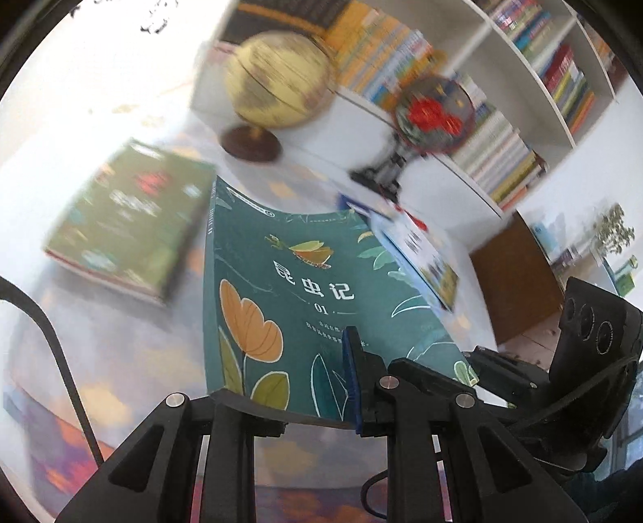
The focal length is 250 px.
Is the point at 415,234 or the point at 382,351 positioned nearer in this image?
the point at 382,351

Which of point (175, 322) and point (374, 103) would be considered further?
point (374, 103)

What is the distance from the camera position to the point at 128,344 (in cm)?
18.0

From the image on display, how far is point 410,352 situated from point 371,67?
590 mm

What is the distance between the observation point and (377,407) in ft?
0.235

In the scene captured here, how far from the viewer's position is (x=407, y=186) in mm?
638

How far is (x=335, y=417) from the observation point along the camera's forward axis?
0.299ft

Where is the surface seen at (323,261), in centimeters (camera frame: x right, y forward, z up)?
(0.1, 19.7, 0.0)

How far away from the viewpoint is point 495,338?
59.5cm

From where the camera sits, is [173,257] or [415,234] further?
[415,234]

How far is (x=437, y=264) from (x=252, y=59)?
55.2 centimetres

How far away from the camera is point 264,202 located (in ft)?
1.260

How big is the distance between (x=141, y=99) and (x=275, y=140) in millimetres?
395

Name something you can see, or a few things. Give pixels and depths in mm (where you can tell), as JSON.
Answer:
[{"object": "bench", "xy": [119, 364], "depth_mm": 164}, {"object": "globe", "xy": [278, 79], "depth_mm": 298}, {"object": "black stand", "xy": [390, 164], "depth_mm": 581}, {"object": "white bookshelf", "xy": [522, 99]}, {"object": "teal book", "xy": [310, 291]}]

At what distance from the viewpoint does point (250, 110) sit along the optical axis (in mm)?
345

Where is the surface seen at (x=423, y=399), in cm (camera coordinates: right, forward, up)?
(3.4, 6.9, -4.6)

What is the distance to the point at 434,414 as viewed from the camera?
64mm

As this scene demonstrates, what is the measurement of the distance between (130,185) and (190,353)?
0.224 m
